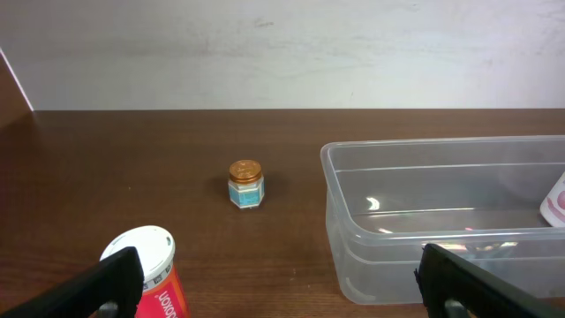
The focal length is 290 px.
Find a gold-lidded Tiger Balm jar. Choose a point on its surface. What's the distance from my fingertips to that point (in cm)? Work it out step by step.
Where the fingertips would meet: at (280, 261), depth ≈ 9.5 cm
Gold-lidded Tiger Balm jar: at (245, 185), depth ≈ 34.0 cm
Forward = object depth - fingertip depth = 34.0 - 9.5 = 24.5 cm
Right of the fingertips ≈ -4.3 cm
Down from the fingertips ≈ -0.4 cm
Distance = sqrt(forward^2 + right^2 + down^2) = sqrt(24.5^2 + (-4.3)^2 + (-0.4)^2) = 24.9 cm
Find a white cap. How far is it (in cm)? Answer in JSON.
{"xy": [150, 238], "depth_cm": 16.3}
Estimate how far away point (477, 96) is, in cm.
60.1
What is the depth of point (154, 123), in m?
0.565
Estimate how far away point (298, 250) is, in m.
0.305
